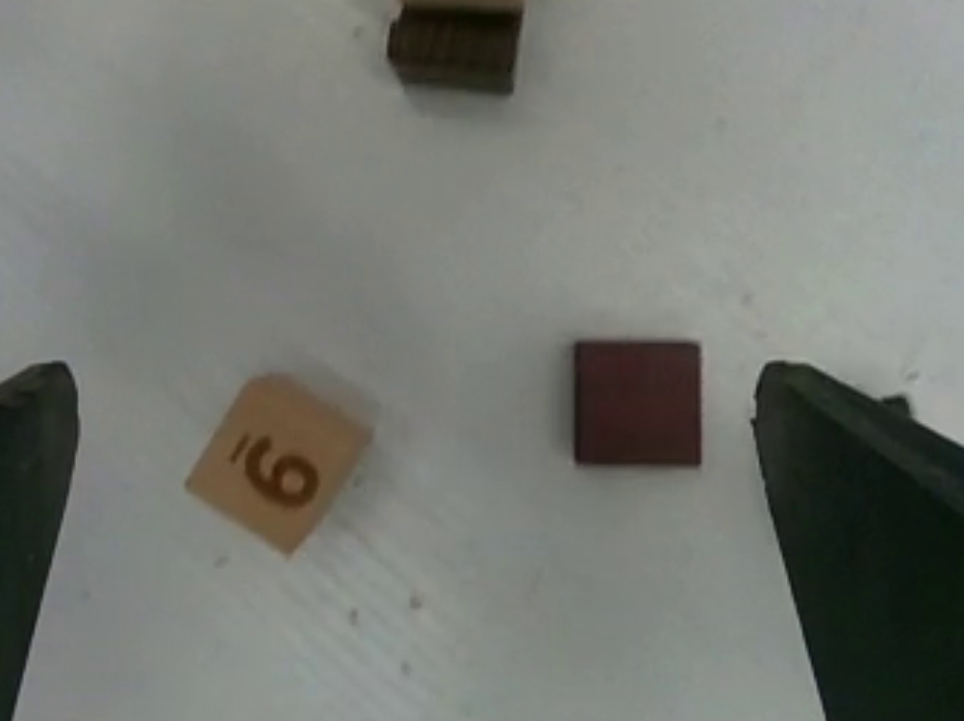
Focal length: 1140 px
[request] How far does the camera sit from the dark red cube at pixel 636,385?
[reply] 26.3 cm.
[request] Measure how far the tan block at pixel 284,448 is from the gripper's fingertips.
[reply] 11.3 cm.
[request] Give me the side offset to the dark red cube at pixel 636,385, measured from the fingertips.
[reply] Right 4.8 cm.
